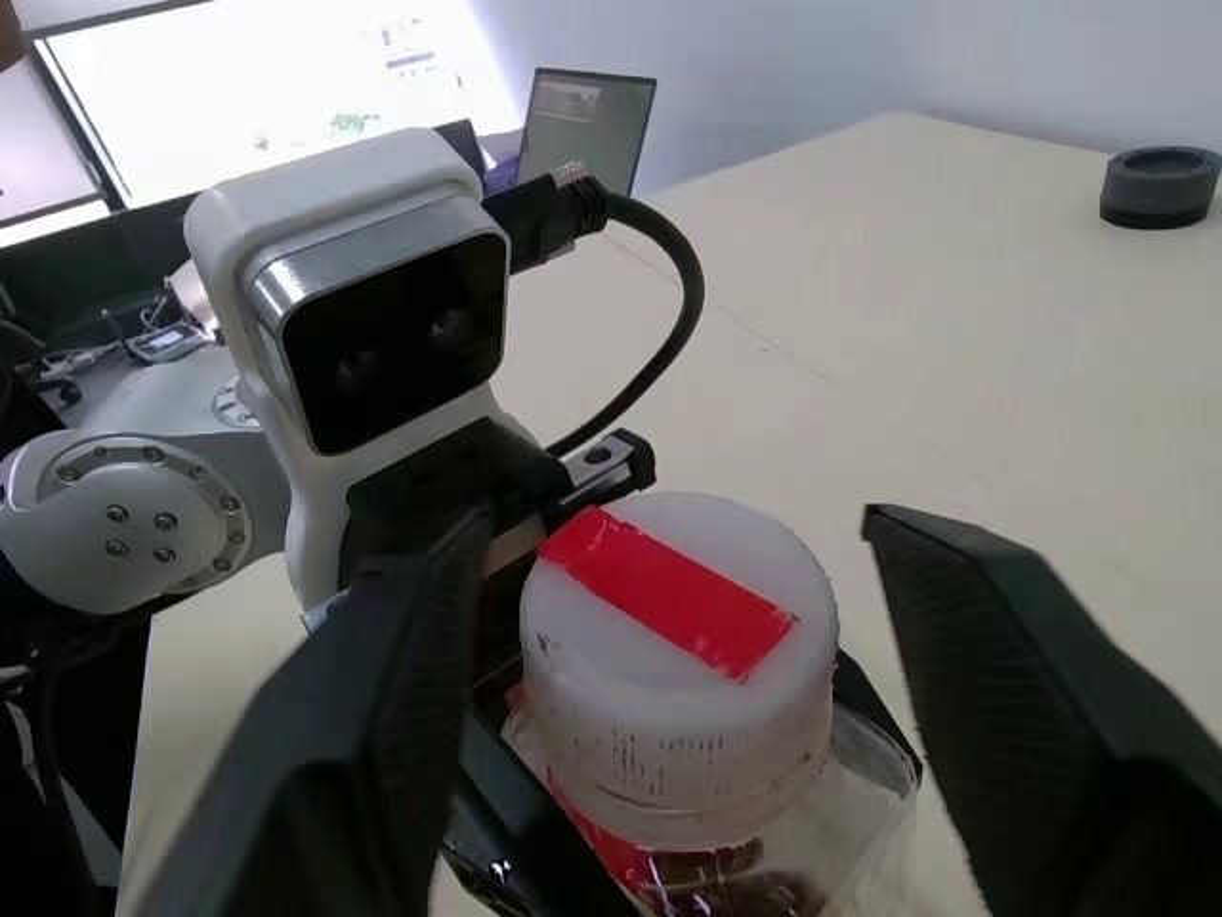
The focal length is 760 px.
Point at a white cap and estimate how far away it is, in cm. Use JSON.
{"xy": [676, 755], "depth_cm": 8.3}
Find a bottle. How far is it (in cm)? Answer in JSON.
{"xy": [676, 717], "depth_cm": 8.3}
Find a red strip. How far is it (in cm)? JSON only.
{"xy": [715, 619], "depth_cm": 9.0}
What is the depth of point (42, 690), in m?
0.229
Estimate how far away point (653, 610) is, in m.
0.093
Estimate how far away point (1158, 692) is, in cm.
6.2
